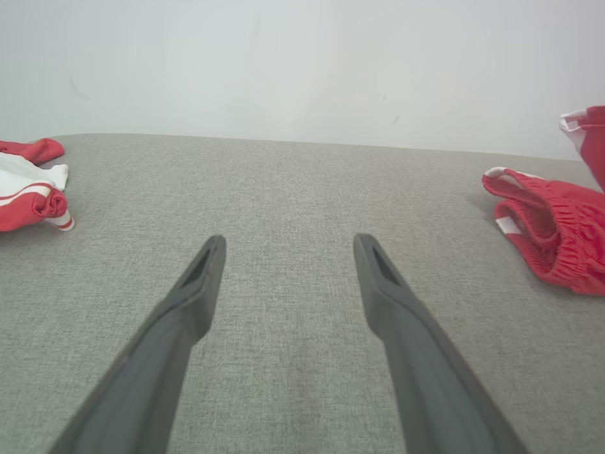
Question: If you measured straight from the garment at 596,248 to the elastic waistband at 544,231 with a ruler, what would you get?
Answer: 3.4 cm

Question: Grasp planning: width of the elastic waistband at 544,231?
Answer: 5.2 cm

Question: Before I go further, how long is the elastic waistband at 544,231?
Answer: 10.9 cm

